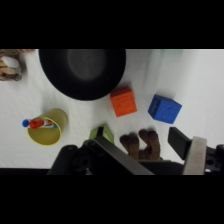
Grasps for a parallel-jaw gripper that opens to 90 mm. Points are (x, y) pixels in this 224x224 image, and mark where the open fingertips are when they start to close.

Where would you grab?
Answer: [[156, 122], [169, 93]]

